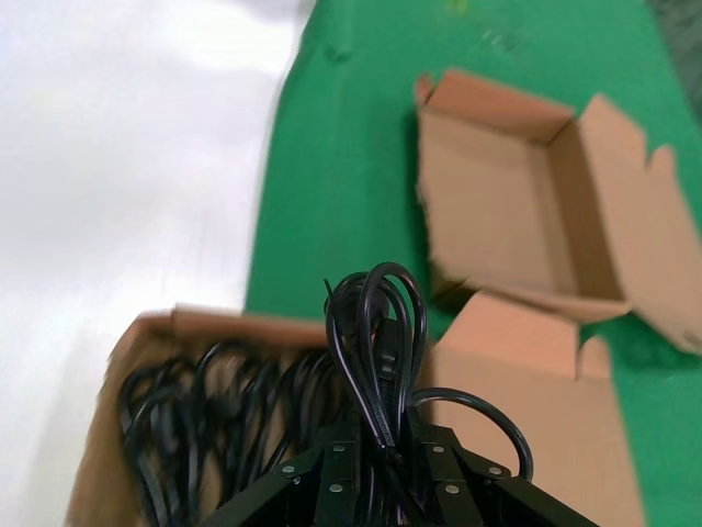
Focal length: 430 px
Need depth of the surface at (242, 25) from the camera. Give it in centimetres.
approximately 46.6 centimetres
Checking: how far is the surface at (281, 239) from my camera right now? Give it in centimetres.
approximately 37.5 centimetres
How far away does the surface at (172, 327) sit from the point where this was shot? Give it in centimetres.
approximately 28.4 centimetres
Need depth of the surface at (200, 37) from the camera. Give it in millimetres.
approximately 440 millimetres
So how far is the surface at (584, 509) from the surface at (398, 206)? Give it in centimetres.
approximately 30.6 centimetres
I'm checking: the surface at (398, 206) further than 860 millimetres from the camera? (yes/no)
no
